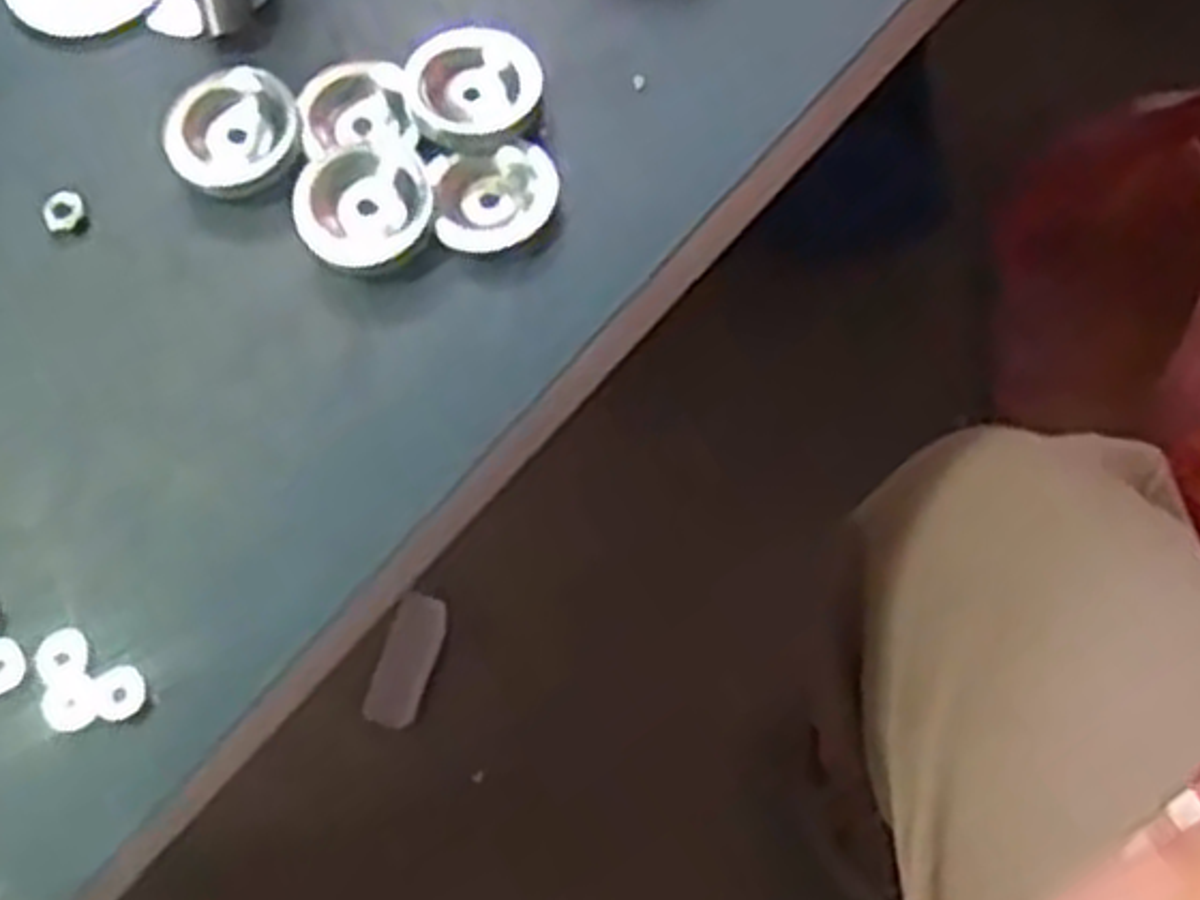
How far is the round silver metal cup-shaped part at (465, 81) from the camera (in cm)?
39.9
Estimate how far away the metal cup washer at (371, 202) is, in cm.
38.5
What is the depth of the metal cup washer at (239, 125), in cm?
39.4
